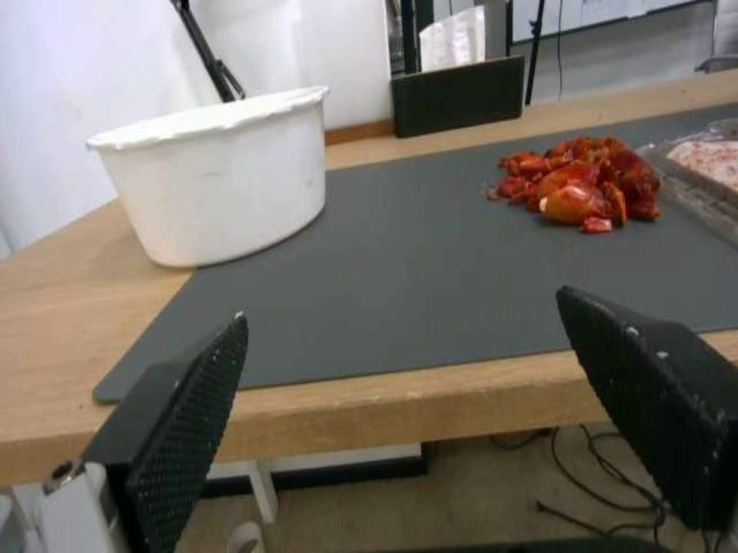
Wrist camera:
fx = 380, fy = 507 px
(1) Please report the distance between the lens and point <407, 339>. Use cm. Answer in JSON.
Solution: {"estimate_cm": 23.2}
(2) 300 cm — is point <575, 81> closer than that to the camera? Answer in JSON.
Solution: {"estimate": true}
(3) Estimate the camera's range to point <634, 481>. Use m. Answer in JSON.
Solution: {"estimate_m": 0.986}
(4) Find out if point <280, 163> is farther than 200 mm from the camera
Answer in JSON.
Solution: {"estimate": true}
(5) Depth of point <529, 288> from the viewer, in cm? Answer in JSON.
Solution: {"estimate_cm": 25.2}
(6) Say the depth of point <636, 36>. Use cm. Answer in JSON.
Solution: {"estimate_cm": 232.8}
